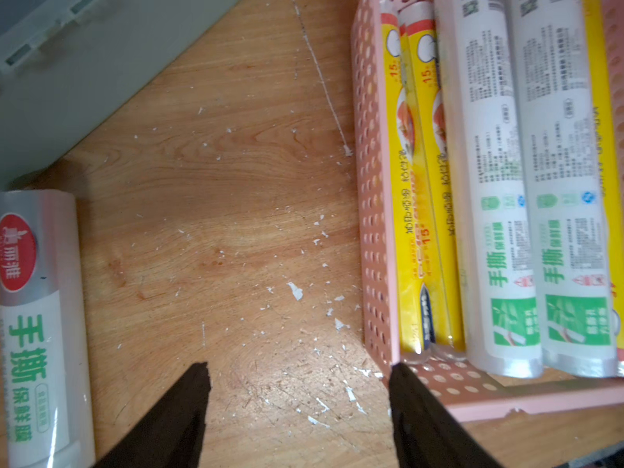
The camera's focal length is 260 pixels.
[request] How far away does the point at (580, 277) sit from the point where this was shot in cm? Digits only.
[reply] 20.2
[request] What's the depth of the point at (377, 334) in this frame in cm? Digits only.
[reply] 22.7
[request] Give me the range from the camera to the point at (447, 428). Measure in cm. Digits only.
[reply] 6.9
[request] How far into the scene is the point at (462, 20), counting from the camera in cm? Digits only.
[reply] 21.0
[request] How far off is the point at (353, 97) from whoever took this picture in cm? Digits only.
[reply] 27.3
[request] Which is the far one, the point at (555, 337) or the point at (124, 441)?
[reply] point at (555, 337)
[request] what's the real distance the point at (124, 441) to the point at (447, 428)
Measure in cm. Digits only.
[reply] 7.8
